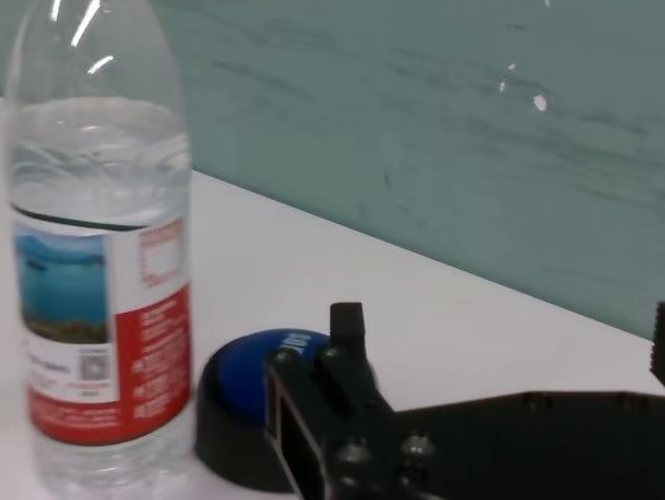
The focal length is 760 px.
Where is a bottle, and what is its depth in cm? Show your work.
Location: (95, 125)
Opposite edges: (9, 196), (189, 195)
Size in pixels = sqrt((189 - 9)^2 + (196 - 195)^2) = 180 px
Physical size ≈ 6.0 cm
Distance = focal length * physical size / size in pixels = 760 * 6.0 / 180 = 25.3 cm
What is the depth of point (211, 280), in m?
0.49
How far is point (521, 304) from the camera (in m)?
0.48
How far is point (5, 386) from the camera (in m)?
0.37
